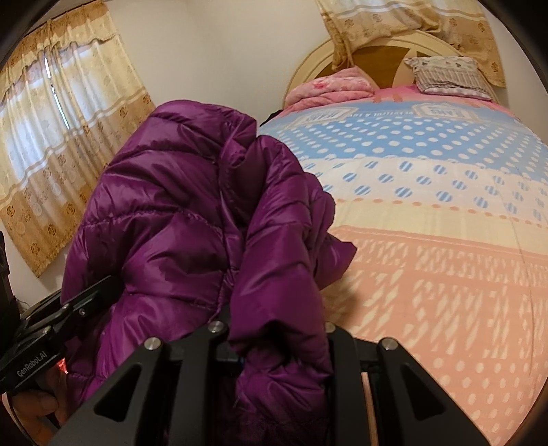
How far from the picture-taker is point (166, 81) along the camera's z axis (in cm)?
132.1

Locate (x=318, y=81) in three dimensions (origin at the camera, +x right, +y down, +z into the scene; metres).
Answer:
(0.321, -0.980, 1.053)

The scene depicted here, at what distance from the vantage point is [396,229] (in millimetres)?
228

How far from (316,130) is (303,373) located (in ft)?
2.447

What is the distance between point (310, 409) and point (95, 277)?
152mm

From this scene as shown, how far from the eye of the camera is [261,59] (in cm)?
149.2

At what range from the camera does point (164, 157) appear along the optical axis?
128 millimetres

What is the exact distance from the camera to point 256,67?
1.585m

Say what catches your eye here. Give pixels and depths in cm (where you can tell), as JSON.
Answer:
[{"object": "folded pink blanket", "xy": [329, 86], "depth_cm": 101.4}, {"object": "patterned pillow", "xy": [449, 74]}]

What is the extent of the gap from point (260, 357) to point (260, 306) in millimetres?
18

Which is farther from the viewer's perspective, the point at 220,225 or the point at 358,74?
the point at 358,74

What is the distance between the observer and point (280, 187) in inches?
4.29

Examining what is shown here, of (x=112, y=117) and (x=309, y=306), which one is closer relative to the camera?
(x=309, y=306)

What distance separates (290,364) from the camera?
2.48 inches

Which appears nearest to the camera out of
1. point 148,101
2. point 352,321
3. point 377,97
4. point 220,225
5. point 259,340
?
point 259,340

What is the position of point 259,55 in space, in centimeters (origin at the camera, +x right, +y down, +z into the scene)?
(-7.3, -171.3, 145.7)

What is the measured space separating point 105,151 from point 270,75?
158.2 cm

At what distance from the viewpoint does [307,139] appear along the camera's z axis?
2.023 feet
